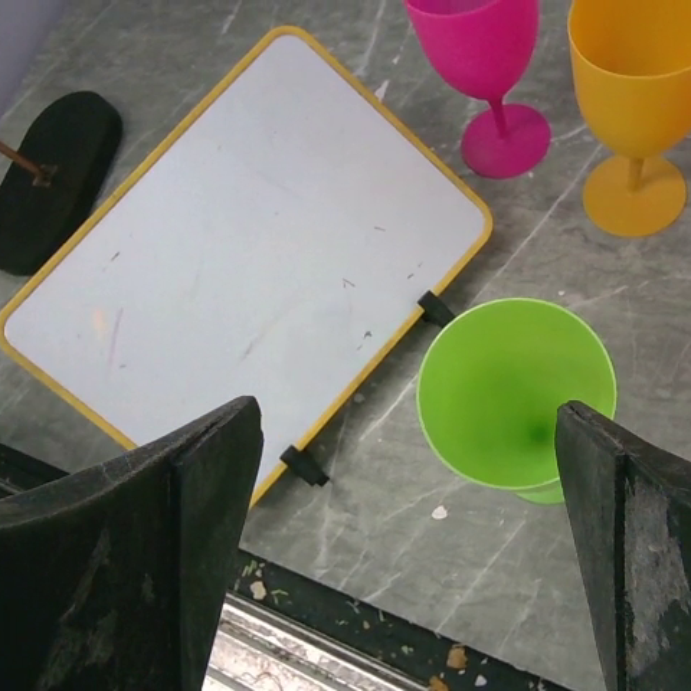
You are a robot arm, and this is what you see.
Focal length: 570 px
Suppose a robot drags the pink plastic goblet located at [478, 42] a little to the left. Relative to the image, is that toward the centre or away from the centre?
toward the centre
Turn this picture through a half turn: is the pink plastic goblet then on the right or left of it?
left
